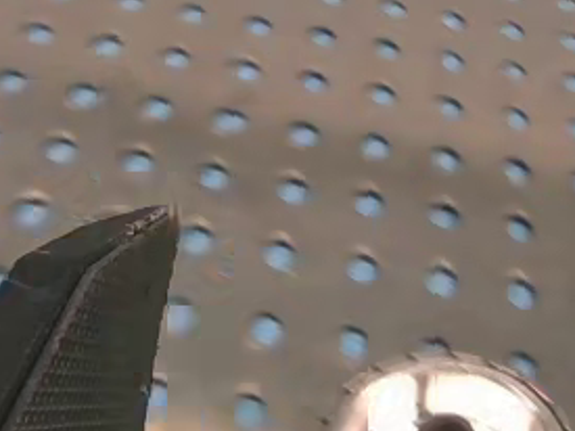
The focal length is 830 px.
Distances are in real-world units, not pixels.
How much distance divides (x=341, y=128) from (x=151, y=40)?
6.1 cm

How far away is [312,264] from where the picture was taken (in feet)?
0.658

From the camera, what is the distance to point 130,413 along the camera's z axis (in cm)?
8.9

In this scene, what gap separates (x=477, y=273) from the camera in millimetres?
202

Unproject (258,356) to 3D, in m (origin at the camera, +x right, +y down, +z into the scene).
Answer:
(-0.006, 0.031, 0.187)

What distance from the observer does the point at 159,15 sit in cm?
24.2

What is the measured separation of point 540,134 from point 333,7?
0.243 ft

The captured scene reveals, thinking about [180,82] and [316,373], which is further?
[180,82]

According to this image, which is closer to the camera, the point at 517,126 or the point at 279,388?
the point at 279,388

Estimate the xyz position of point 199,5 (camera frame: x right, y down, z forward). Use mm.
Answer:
(-26, -63, 245)

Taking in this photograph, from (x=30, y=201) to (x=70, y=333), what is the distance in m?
0.139

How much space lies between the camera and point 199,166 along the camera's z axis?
21.5 centimetres

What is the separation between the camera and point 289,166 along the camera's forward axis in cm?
21.6

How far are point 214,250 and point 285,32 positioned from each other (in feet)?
0.250

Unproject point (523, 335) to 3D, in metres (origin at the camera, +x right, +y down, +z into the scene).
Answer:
(0.056, 0.028, 0.193)

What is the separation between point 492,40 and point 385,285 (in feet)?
0.309

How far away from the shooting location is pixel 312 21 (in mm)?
245

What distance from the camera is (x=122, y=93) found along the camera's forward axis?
0.226 metres

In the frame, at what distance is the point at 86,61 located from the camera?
23.0 cm

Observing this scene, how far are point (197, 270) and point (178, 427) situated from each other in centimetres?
3.7
